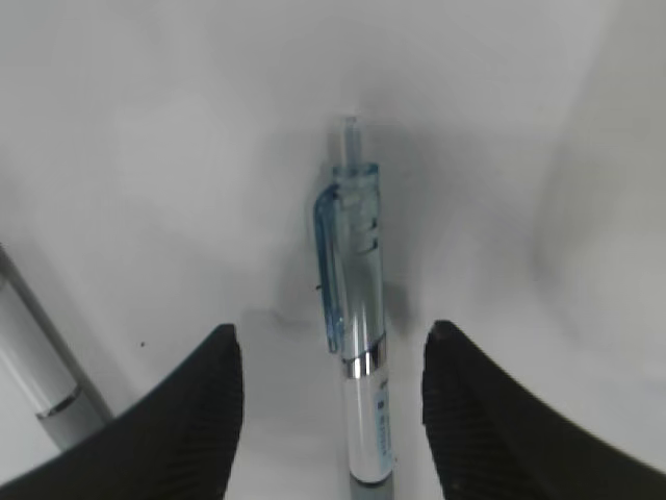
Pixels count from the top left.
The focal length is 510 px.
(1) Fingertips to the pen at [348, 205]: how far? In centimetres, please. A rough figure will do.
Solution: 3
